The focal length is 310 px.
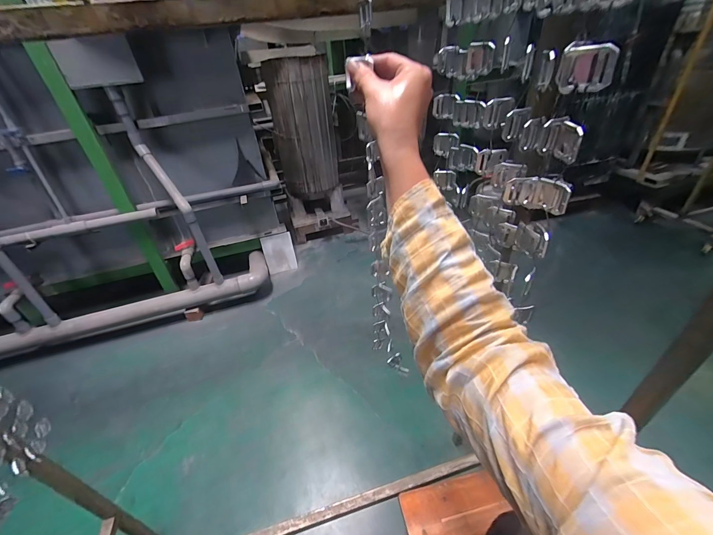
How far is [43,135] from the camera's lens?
1557 mm

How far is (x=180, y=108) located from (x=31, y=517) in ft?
6.096

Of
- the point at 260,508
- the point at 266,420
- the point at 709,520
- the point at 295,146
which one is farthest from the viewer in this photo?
the point at 295,146

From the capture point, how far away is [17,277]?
1654 mm

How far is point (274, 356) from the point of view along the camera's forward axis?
1758 mm

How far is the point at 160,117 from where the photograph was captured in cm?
167.8

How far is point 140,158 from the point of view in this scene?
1754mm

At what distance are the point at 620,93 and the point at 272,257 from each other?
2.531m

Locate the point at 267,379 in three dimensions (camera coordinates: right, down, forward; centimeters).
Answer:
(-47.1, 59.1, 164.4)

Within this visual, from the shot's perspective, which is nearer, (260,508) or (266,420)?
(260,508)

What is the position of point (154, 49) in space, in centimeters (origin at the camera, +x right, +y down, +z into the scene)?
(-96.6, -104.2, 148.9)

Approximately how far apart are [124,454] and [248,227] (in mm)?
1389

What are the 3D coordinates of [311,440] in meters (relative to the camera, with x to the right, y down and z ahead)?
(-0.202, 0.780, 1.409)

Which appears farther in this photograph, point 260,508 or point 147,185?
point 147,185

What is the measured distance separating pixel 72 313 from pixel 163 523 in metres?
1.598

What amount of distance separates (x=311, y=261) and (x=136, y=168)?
4.249 feet

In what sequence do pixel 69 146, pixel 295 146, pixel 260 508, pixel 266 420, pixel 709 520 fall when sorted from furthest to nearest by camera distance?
1. pixel 295 146
2. pixel 69 146
3. pixel 266 420
4. pixel 260 508
5. pixel 709 520

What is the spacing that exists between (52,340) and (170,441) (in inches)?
47.13

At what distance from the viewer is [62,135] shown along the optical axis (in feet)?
5.259

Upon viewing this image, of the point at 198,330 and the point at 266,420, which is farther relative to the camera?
the point at 198,330

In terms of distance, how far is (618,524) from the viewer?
0.158 metres

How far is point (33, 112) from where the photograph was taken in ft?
4.949

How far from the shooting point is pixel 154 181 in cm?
188.7
